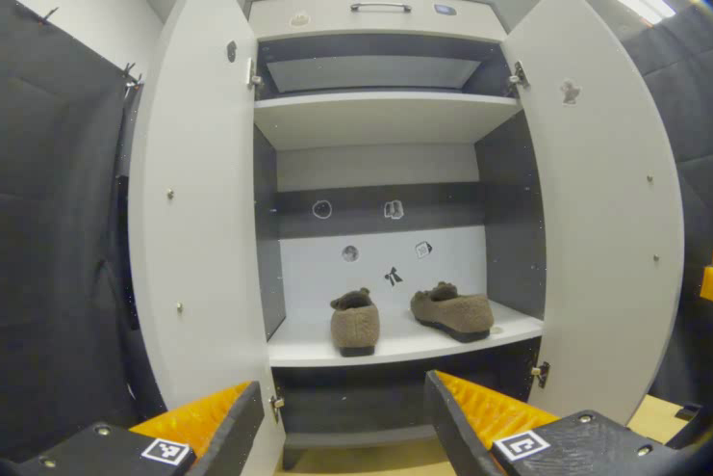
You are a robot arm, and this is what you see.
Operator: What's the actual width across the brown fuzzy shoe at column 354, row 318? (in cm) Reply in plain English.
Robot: The width across the brown fuzzy shoe at column 354, row 318 works out to 7.1 centimeters.
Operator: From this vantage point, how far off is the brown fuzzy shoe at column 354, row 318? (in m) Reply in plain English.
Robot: The camera is separated from the brown fuzzy shoe at column 354, row 318 by 0.438 meters.
